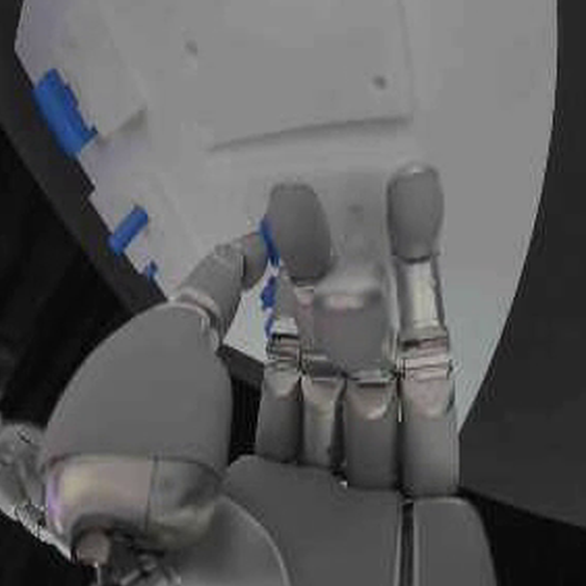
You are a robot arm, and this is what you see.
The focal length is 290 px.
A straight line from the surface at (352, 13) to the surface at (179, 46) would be 8 centimetres long.
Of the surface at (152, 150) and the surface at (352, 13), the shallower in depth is the surface at (352, 13).
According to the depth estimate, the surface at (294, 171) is 12 centimetres from the camera.
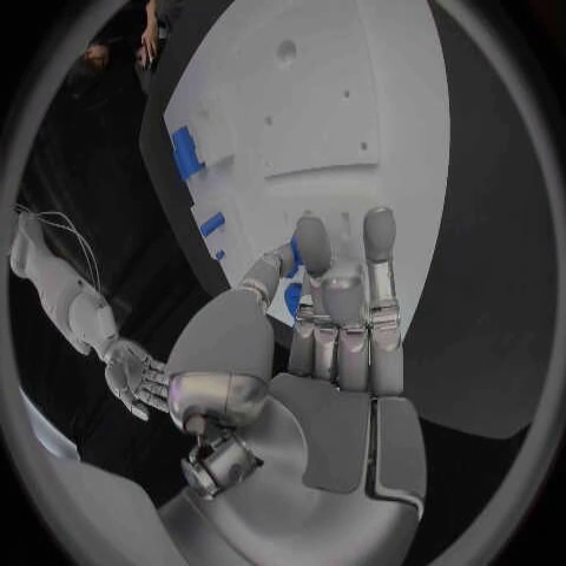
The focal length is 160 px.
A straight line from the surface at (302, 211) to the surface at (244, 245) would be 13 centimetres long.
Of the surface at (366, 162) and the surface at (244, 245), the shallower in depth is the surface at (366, 162).
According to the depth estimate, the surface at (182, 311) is 108 centimetres from the camera.
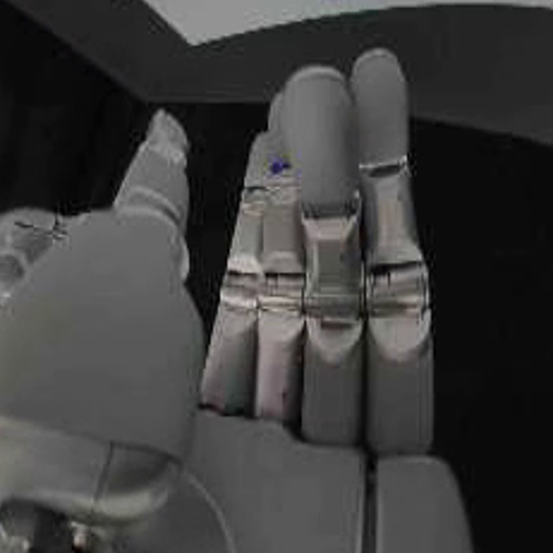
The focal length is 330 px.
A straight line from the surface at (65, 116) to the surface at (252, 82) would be 86 centimetres long.
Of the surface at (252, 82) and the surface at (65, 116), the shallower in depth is the surface at (252, 82).
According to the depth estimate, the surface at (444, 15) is 18 centimetres from the camera.
